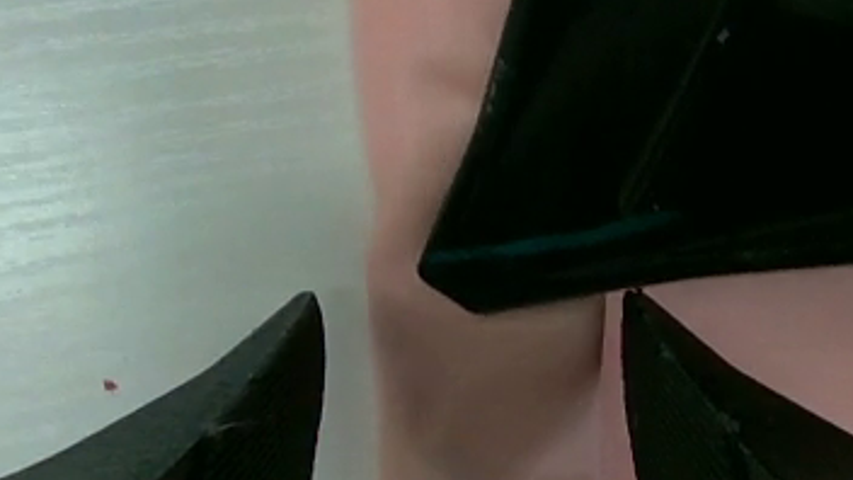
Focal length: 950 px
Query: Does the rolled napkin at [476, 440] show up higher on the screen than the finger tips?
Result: no
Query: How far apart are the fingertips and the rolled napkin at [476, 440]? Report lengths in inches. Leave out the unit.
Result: 1.4
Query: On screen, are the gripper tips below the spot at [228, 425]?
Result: no
